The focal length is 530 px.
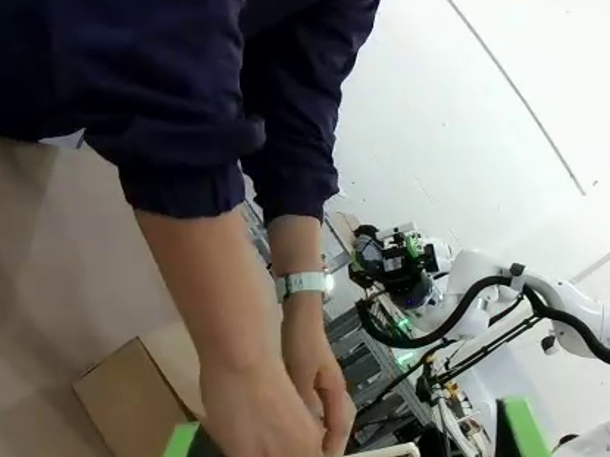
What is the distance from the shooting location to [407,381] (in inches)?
97.06

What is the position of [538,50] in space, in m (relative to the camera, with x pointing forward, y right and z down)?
(3.890, 1.869, -1.485)

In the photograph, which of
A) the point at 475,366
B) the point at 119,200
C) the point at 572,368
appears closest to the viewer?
the point at 119,200

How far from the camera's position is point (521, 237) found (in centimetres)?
393.7

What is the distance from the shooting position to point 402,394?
7.873 ft

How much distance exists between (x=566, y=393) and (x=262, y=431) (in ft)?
12.375

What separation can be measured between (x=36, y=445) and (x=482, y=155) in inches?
160.83

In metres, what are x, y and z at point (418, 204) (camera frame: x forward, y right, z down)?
(4.132, 0.889, -0.192)

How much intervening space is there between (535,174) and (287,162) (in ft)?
12.165

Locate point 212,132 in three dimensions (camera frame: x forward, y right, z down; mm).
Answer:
(334, -59, -61)

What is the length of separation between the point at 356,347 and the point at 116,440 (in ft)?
7.905

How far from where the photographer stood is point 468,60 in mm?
4044

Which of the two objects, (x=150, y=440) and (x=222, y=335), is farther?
(x=150, y=440)

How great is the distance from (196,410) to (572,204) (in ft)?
13.384

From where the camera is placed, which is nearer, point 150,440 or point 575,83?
point 150,440

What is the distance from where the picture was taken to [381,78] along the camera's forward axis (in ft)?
13.769

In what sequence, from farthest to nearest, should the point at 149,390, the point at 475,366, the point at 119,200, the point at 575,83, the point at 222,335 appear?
the point at 575,83 → the point at 475,366 → the point at 119,200 → the point at 149,390 → the point at 222,335

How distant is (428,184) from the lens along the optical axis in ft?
13.510

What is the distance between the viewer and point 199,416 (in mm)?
401

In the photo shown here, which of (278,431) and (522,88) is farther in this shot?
(522,88)

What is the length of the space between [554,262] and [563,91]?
1384 mm

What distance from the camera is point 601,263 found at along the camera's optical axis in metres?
3.740

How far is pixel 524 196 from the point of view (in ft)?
12.909
